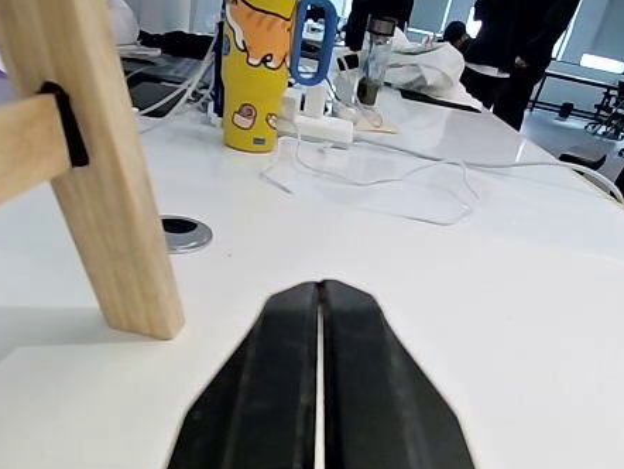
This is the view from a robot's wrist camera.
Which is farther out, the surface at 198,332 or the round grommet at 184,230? the round grommet at 184,230
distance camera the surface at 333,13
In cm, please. 55.9 cm
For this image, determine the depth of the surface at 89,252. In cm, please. 19.1 cm
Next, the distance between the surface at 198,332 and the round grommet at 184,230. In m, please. 0.124 m
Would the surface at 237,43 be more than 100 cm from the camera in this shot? nope
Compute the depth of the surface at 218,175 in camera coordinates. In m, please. 0.474 m
